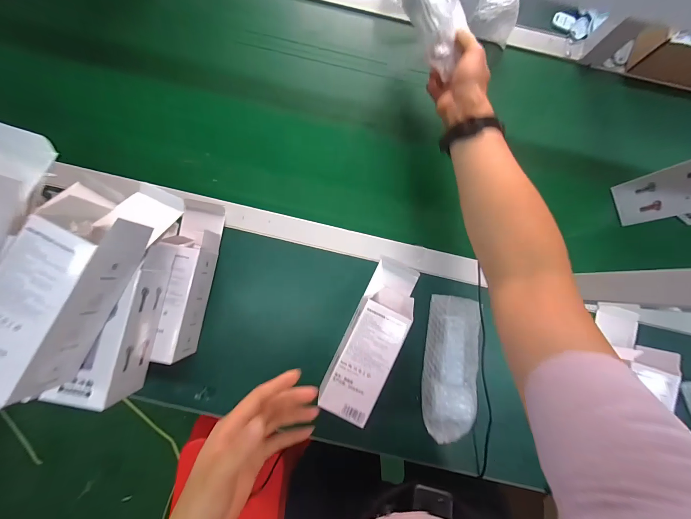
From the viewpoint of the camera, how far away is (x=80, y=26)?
57.6 centimetres

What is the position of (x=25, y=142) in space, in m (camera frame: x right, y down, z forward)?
(-0.308, -0.113, 0.279)

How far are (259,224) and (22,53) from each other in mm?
517

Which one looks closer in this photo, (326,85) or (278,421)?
(278,421)

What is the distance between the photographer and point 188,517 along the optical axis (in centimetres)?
23.7

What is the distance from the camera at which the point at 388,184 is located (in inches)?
24.18

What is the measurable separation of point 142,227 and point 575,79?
29.83 inches

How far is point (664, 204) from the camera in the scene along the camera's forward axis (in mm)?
434

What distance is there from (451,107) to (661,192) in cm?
35.1

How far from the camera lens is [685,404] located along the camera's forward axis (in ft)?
1.559

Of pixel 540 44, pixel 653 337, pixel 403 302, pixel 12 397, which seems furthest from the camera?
pixel 653 337

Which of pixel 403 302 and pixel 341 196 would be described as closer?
pixel 403 302

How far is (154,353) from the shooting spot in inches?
15.71

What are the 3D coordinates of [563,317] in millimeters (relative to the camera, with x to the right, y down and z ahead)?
(203, 54, 271)

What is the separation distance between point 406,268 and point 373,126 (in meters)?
0.306

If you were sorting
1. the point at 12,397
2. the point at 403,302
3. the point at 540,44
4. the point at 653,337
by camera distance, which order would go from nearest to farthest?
the point at 12,397, the point at 403,302, the point at 540,44, the point at 653,337

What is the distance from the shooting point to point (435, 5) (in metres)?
0.384

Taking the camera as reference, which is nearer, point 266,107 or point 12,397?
point 12,397

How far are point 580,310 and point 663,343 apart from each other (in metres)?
0.603

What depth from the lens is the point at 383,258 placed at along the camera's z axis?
493 mm

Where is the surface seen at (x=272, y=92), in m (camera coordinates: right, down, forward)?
(-0.141, -0.325, 0.565)

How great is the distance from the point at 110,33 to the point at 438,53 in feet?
2.136

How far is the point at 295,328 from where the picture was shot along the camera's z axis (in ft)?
2.032
